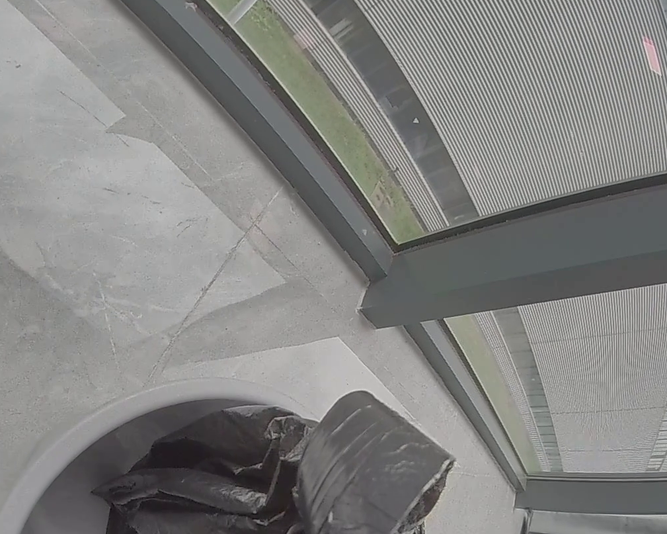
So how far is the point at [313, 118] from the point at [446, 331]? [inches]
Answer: around 22.8 in
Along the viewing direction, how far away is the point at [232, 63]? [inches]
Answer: around 20.4 in
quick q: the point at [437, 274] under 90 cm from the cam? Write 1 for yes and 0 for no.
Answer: 1
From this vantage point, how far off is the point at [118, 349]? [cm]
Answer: around 32.3 cm
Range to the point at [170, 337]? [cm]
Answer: around 37.3 cm
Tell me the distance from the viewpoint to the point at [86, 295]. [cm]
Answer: around 31.4 cm
